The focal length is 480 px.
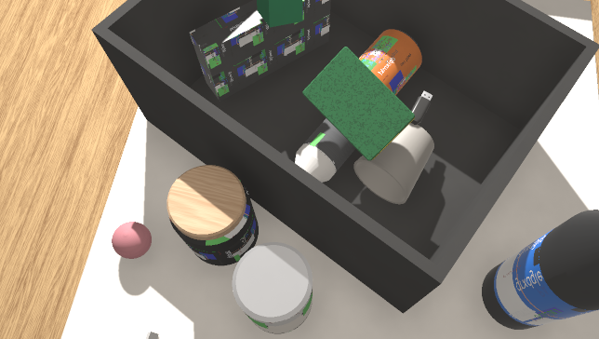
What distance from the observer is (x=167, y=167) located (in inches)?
24.07

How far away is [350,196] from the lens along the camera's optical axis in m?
0.587

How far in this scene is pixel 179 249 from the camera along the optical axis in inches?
22.34

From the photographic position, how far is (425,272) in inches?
14.96

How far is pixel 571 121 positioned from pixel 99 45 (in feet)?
5.086

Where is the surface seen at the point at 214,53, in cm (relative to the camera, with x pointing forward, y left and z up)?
(56.1, 9.6, 13.1)

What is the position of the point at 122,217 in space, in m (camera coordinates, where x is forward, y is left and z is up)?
(0.585, 0.209, -0.057)

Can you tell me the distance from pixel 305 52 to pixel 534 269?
16.05 inches

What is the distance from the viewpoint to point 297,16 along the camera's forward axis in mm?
545

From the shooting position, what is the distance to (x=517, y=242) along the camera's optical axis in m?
0.561

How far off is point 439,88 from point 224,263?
0.362m

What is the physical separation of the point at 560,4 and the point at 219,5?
0.499 m

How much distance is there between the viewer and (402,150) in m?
0.535

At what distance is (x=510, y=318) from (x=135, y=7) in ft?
1.637

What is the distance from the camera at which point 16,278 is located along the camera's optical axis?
138.8cm

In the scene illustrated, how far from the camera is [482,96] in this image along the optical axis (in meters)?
0.623

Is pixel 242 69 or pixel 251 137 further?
pixel 242 69

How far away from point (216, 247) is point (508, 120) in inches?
16.08

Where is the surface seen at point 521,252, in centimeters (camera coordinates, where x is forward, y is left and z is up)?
(45.5, -21.5, -8.1)
